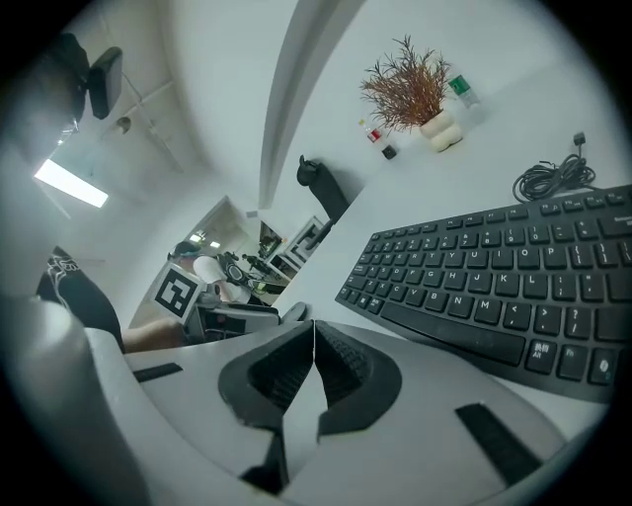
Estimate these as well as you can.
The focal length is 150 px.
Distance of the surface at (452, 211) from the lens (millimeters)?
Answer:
148 millimeters
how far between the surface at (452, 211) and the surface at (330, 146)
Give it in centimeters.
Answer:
95.7 centimeters
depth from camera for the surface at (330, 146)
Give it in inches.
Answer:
34.2 inches
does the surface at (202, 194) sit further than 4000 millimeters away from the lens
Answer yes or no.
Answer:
no
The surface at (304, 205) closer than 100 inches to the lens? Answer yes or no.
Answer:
yes
